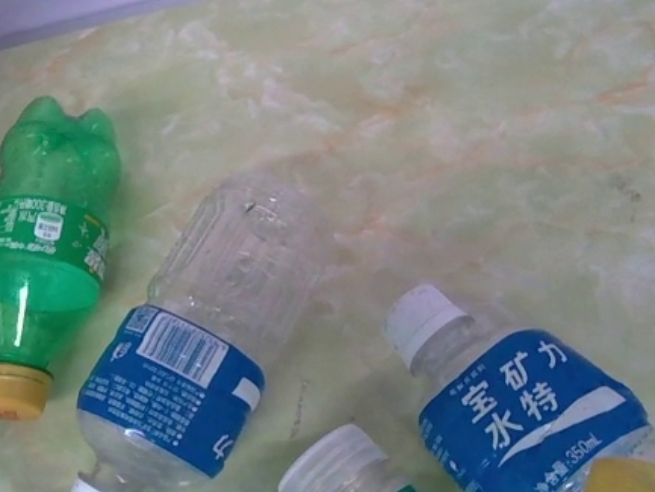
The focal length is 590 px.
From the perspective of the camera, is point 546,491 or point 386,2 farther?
point 386,2

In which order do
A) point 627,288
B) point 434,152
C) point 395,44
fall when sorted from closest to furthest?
point 627,288 < point 434,152 < point 395,44

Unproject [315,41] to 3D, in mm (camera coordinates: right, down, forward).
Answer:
(-8, -130, 379)

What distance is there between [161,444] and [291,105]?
8.65 inches

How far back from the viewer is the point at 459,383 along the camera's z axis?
20.0 centimetres

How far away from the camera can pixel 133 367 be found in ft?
0.679

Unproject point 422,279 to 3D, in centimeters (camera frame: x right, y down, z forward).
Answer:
(4.5, 1.6, 28.6)

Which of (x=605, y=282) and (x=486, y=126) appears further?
(x=486, y=126)

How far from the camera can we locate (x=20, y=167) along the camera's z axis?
0.892 ft

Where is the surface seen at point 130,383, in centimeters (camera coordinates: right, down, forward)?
(-7.1, 4.9, 20.4)

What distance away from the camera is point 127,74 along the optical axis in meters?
0.382

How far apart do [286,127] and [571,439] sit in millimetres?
228

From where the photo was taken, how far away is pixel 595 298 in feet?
0.897

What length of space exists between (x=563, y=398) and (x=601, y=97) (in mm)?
207

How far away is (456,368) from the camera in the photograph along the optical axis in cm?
20.7

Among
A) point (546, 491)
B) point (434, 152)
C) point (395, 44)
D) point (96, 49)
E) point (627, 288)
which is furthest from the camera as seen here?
point (96, 49)

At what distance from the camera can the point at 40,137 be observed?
283 mm

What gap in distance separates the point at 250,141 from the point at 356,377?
153 millimetres

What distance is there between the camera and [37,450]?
25.8 centimetres

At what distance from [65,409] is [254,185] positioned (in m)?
0.141

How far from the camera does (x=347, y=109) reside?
34.6cm

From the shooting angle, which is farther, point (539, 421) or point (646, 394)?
point (646, 394)
